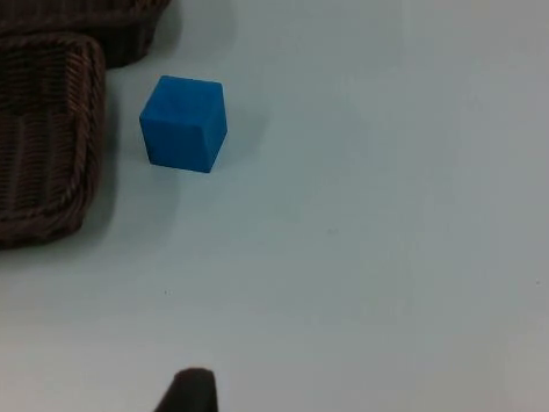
Operator: Figure out whether pixel 189,318 or pixel 388,95 is nearer the camera.
Robot: Pixel 189,318.
Operator: How far off is pixel 351,230 from whoever took this picture?
Robot: 49.5 cm.
Operator: If you measured from the camera, how much farther would pixel 76,101 be than pixel 361,265?
Robot: 8.0 cm.
Operator: How far does the camera sit from pixel 221,28?
Robot: 65.8 cm.
Operator: More than 60 cm between the camera and pixel 318,339?
Robot: Nope.
